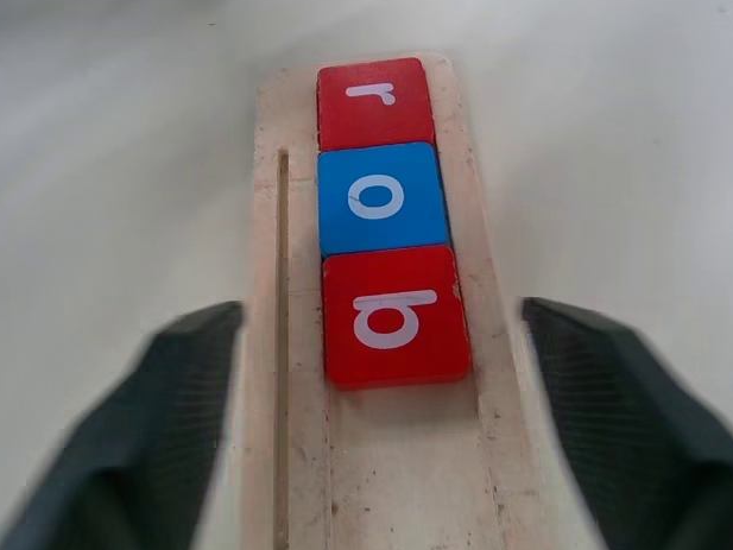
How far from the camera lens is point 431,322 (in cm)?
10.5

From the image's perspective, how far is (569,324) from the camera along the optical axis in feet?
0.28

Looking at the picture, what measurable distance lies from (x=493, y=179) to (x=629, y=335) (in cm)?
7.1

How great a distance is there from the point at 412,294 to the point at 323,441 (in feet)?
0.13

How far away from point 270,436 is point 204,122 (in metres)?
0.11

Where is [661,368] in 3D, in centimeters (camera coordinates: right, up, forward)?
(4.3, -1.4, 6.9)

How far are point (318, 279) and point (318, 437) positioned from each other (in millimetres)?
38

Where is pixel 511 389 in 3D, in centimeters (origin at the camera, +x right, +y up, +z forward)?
(3.3, -2.6, 10.7)

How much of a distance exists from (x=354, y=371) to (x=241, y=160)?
0.08m

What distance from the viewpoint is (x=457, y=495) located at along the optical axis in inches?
3.94

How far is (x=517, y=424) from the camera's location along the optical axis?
10.4 cm

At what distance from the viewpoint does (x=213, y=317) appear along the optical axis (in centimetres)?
9.9

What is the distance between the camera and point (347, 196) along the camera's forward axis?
12.3 centimetres

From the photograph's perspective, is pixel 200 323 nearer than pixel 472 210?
Yes

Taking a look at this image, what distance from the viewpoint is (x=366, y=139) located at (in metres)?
0.13

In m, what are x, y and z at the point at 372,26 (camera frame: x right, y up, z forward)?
(0.002, 0.091, 0.170)

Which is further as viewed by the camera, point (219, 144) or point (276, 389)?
point (219, 144)

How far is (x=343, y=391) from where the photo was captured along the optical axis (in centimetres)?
10.9

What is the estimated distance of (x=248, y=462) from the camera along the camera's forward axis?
0.10m

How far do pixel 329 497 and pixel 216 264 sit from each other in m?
0.07
